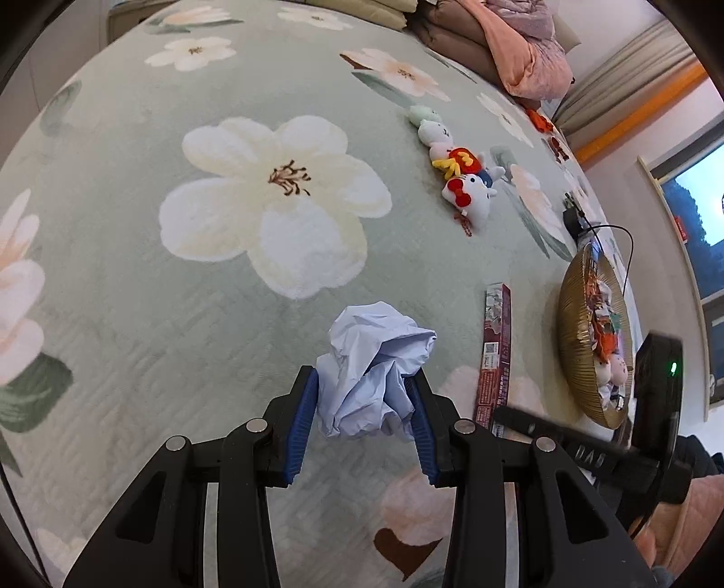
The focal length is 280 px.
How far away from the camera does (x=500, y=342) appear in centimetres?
22.1

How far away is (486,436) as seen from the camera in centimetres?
6.8

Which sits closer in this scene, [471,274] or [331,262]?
[331,262]

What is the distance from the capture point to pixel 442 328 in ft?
0.698

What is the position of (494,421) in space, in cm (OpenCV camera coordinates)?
(11.0, 9.7, 19.3)

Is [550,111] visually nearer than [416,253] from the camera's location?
No

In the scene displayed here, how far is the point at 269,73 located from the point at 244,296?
0.935ft

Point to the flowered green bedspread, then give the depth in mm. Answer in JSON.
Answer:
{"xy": [226, 316], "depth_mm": 151}

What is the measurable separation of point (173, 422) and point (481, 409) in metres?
0.221

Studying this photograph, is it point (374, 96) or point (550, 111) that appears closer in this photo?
point (374, 96)

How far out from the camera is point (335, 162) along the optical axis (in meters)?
0.223

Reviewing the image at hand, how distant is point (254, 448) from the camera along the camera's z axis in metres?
0.066

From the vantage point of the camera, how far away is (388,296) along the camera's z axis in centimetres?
20.2

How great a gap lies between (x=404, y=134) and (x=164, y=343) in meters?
0.315

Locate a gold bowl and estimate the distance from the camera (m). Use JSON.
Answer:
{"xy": [583, 343], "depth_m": 0.216}

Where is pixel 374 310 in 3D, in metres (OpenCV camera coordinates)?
(0.007, 0.003, 0.123)

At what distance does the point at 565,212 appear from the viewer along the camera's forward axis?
17.56 inches

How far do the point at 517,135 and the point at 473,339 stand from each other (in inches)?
23.38

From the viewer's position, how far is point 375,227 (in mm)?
216
